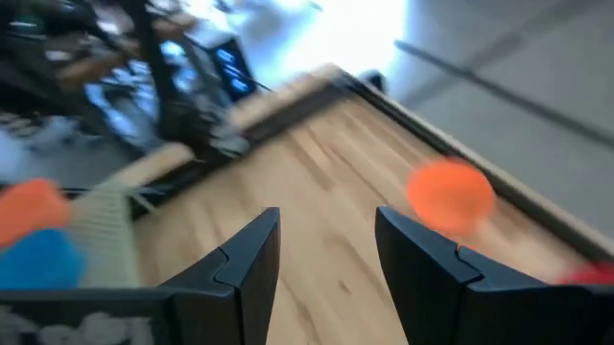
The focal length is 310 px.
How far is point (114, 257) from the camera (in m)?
0.428
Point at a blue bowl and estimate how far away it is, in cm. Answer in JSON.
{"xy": [43, 260], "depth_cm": 43.3}
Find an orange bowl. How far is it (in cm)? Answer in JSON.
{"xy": [451, 195], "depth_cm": 50.2}
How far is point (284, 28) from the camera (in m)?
3.120
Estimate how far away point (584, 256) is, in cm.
39.8
